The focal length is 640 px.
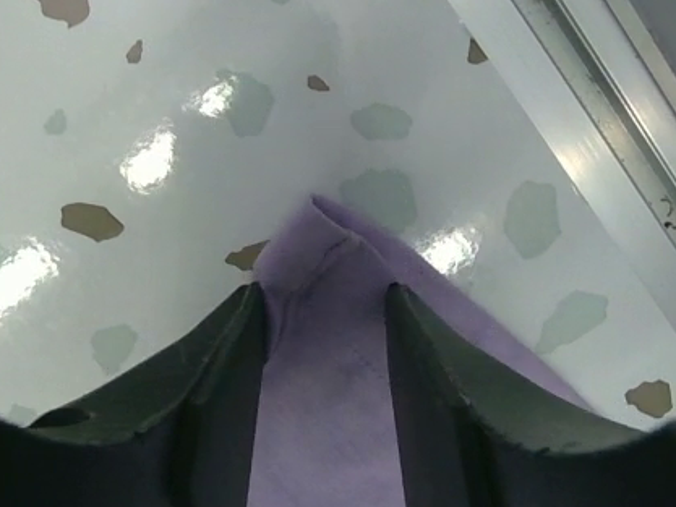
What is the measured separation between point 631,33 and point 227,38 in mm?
111

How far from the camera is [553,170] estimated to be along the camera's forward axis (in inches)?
5.94

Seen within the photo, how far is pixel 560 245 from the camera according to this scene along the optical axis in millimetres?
157

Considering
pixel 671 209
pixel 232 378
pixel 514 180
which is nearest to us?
pixel 232 378

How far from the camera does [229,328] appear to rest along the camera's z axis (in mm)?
111

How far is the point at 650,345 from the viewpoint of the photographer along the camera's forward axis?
167mm

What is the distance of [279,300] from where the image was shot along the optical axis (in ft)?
0.490

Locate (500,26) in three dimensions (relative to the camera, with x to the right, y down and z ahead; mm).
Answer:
(39, -55, 151)

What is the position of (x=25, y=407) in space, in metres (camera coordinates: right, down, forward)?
(-0.075, 0.037, 0.153)

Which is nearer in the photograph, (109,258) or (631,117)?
(109,258)

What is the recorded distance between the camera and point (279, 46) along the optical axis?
0.136 meters

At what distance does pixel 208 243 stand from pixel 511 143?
0.074m

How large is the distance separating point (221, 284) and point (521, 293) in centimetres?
7.3

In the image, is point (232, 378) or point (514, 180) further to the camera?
point (514, 180)

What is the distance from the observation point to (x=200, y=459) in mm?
71

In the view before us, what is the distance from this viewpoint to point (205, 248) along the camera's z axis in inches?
5.79

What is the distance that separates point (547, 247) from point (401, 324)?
0.188 ft

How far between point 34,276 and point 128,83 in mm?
49

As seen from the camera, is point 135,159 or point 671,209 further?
point 671,209

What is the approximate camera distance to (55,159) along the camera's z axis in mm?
138

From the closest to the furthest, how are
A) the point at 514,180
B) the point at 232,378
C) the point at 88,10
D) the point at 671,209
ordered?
the point at 232,378, the point at 88,10, the point at 514,180, the point at 671,209

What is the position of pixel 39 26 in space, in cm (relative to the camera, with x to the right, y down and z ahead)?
(-6.3, -4.8, 13.0)

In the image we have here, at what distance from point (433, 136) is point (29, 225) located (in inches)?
3.68
